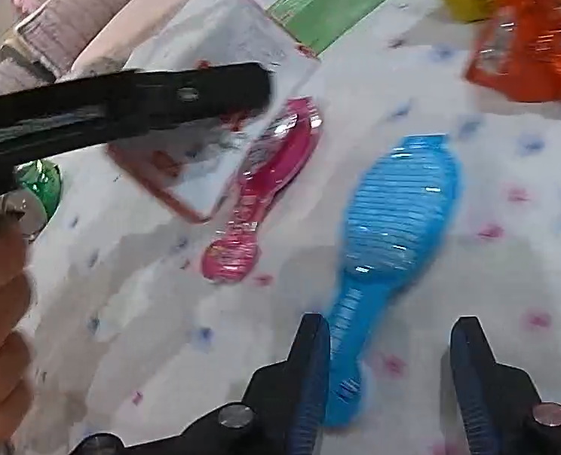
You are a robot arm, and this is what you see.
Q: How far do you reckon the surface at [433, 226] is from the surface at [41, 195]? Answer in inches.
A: Somewhere around 15.0 inches.
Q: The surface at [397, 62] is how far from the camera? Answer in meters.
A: The depth is 0.224 meters.
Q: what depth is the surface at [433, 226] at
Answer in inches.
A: The depth is 5.4 inches.
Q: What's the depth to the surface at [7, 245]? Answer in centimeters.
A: 14.9 centimeters.
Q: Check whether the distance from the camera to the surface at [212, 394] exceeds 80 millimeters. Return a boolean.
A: true
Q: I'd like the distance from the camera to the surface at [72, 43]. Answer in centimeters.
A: It's roughly 198.9 centimeters from the lens.
